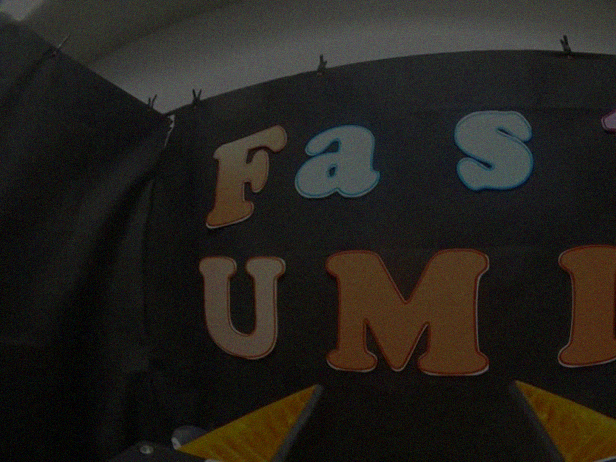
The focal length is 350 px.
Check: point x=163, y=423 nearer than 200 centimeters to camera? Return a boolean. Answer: true
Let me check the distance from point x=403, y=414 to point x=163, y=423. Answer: 80.3 centimeters
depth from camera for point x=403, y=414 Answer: 66.1 centimeters
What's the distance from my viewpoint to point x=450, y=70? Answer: 86.7 centimeters
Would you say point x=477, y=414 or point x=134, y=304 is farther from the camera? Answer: point x=134, y=304
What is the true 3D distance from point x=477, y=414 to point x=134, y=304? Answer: 106.6 centimeters
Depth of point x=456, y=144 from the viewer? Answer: 78.9 centimeters
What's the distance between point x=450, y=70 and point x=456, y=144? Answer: 30.3 centimeters
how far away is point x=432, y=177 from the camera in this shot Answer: 79.0 centimeters
